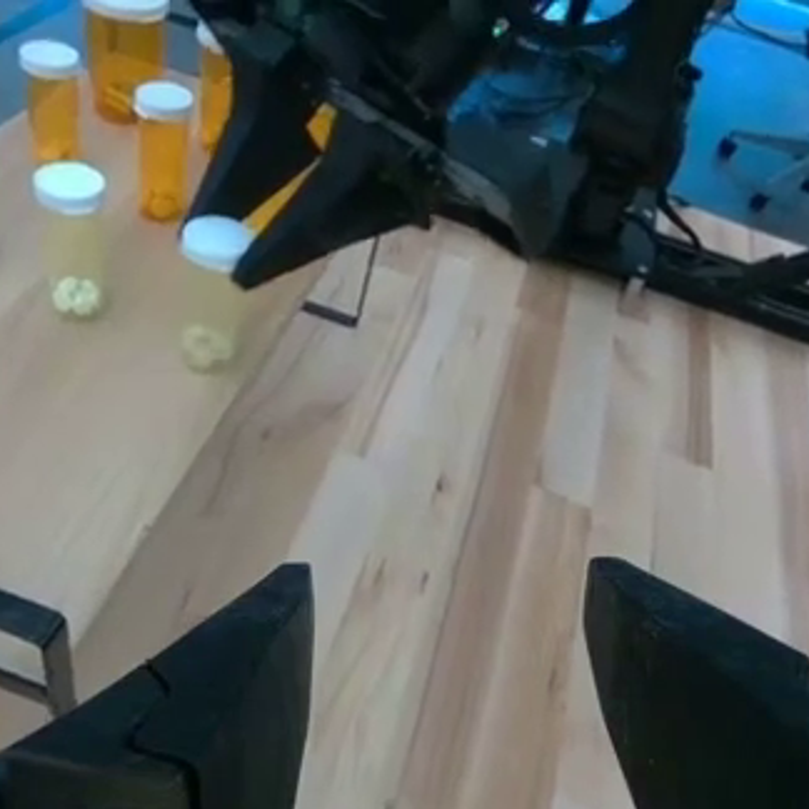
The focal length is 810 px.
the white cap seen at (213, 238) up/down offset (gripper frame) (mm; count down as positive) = -29
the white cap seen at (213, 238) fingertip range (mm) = 234
